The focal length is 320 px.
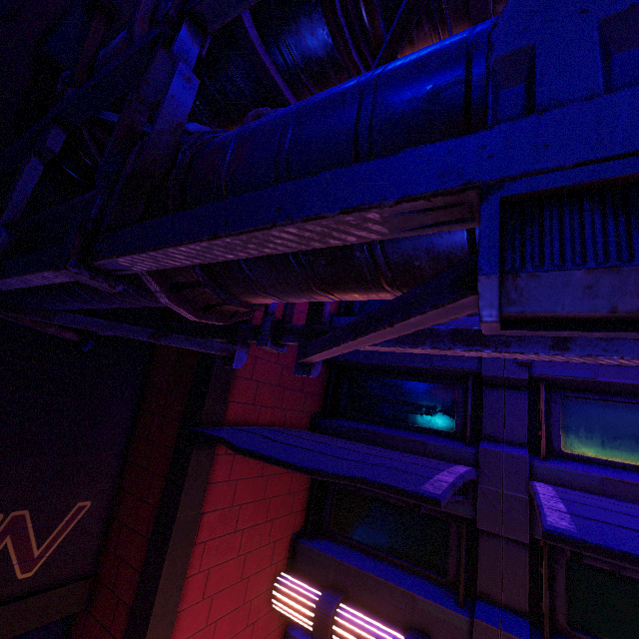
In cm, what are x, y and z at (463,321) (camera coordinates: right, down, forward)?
(350, 6, 775)

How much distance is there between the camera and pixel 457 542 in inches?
272

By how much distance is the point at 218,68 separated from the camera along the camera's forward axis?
3.55m

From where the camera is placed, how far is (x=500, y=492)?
247 inches

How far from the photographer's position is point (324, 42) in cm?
306

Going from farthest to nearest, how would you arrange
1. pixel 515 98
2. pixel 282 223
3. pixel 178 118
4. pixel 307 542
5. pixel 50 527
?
pixel 307 542 > pixel 50 527 > pixel 178 118 > pixel 282 223 > pixel 515 98

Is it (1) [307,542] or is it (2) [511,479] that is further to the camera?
(1) [307,542]

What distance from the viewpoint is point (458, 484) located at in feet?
13.9

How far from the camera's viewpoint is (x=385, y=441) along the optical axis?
7789 mm

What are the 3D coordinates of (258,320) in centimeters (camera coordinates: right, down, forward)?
(-135, 3, 703)

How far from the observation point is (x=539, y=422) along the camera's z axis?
679 cm

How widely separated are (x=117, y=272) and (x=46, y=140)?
3.12 meters

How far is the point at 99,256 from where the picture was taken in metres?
1.89

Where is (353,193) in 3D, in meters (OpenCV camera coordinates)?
(0.11, -0.41, 1.04)

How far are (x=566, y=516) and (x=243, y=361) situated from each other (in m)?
3.80

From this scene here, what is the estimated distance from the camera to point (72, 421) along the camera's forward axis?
5.83 metres

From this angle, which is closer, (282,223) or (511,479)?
(282,223)

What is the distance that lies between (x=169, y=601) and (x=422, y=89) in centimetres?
718

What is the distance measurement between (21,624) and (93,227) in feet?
22.7

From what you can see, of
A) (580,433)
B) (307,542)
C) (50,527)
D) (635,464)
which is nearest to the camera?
(50,527)

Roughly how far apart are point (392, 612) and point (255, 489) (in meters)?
3.80

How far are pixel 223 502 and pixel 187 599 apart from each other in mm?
1514
